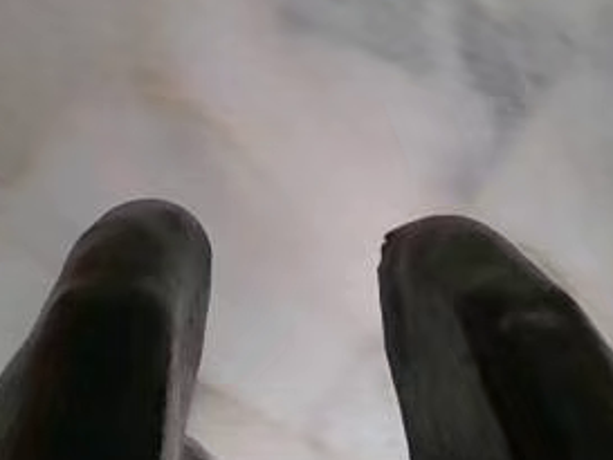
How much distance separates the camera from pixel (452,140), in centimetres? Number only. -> 67.3
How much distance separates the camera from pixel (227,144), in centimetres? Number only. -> 64.6
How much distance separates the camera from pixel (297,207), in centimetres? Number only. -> 65.7
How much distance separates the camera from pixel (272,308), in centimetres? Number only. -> 65.6
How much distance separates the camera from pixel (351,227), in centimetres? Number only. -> 66.4
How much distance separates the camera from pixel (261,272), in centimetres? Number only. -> 65.4
